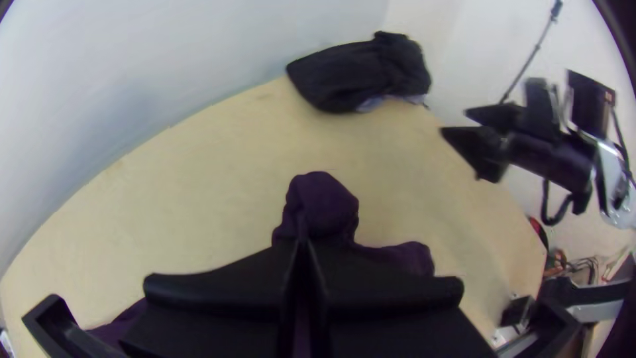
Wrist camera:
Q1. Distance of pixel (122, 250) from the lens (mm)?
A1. 239

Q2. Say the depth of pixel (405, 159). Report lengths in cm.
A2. 37.1

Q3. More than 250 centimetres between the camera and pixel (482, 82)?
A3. Nope

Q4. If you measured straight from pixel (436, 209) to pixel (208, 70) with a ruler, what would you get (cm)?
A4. 53.9

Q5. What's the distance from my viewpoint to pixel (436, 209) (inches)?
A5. 12.8

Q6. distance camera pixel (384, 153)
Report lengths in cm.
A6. 37.2

